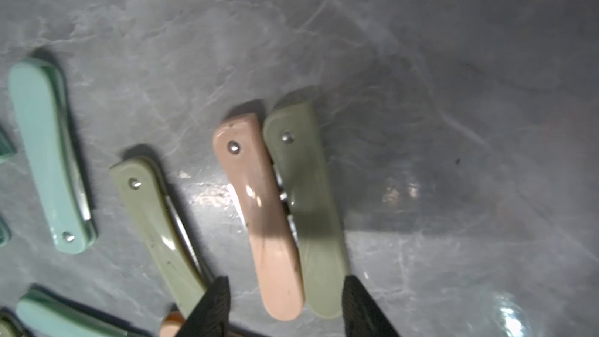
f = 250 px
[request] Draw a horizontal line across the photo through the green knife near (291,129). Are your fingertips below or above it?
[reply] below
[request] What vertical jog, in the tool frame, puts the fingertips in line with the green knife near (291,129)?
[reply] up by 1.9 in
